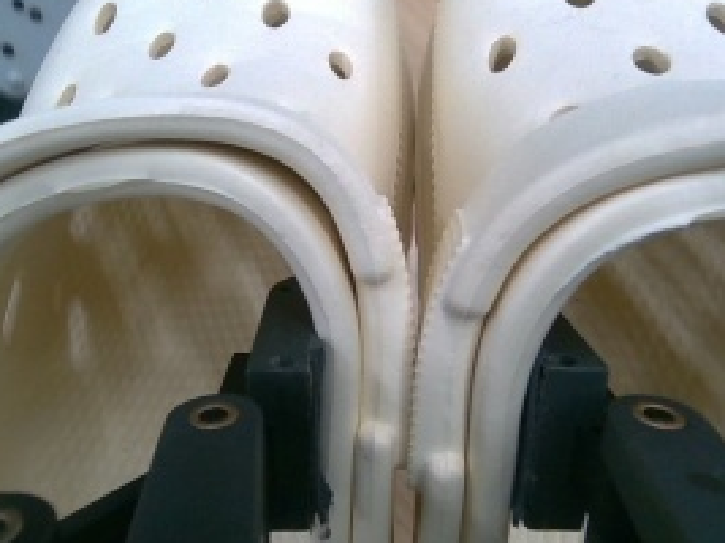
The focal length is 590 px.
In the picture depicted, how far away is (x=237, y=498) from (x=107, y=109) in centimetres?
5.3

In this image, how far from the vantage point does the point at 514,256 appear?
0.076 metres

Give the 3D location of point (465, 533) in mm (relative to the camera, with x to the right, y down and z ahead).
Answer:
(15, 38, 85)

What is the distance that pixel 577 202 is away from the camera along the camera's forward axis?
0.242 ft

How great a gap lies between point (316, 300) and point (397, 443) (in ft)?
0.079

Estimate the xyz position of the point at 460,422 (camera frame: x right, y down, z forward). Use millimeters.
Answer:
(13, 21, 81)

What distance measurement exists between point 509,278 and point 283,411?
0.111 ft

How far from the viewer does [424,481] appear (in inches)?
3.25

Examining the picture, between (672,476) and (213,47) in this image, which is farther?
(213,47)

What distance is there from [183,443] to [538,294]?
0.152ft

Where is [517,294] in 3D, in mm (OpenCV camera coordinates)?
(20, 3, 76)

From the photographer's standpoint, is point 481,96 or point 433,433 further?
point 481,96

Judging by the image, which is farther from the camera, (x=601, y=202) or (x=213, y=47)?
(x=213, y=47)

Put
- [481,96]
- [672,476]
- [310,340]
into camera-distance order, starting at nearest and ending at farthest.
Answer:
1. [672,476]
2. [310,340]
3. [481,96]

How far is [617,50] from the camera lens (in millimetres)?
94

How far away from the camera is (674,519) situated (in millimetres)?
55

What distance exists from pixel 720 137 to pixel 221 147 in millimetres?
63

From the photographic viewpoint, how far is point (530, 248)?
3.00 inches

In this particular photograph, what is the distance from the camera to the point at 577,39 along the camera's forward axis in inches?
3.81

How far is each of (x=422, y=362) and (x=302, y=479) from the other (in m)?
0.023

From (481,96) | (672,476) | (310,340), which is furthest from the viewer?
(481,96)

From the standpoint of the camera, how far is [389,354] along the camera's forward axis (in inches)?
3.29

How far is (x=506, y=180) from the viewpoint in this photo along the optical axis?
7.8cm
